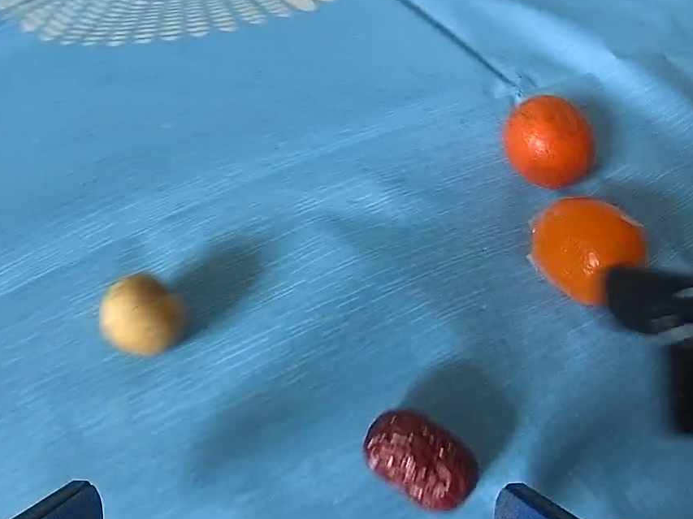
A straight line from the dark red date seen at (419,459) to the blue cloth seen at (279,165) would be 127 millimetres long.
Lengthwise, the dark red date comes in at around 32 millimetres.
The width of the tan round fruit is 26 millimetres.
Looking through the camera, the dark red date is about 150 millimetres away.
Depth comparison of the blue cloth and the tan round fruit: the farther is the blue cloth.
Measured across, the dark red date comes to 20 millimetres.
